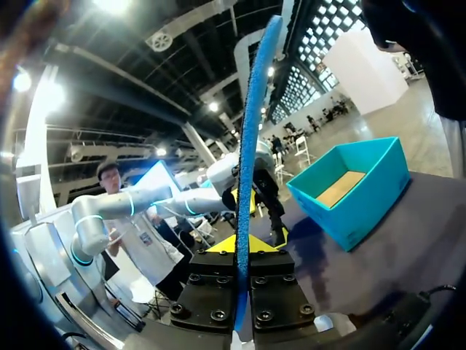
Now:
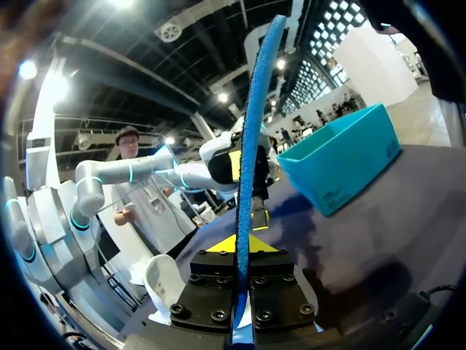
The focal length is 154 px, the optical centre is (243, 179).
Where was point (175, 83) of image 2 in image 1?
[166, 93]
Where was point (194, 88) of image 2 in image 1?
[185, 98]
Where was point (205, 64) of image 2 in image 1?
[196, 73]
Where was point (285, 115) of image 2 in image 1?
[276, 122]
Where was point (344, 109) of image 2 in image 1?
[335, 114]
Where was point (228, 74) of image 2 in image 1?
[219, 83]
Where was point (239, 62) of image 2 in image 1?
[229, 71]
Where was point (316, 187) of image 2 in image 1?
[341, 230]
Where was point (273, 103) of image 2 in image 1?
[263, 110]
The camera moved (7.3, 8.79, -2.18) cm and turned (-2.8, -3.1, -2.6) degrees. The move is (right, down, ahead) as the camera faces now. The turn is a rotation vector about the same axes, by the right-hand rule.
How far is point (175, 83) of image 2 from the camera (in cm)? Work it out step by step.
Match in image 1: (166, 93)
Lens distortion: too large to triangulate
Depth by eye ~ 454.9 cm
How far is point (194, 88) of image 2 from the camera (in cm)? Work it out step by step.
Match in image 1: (185, 98)
Lens distortion: too large to triangulate
Depth by eye ~ 536.4 cm
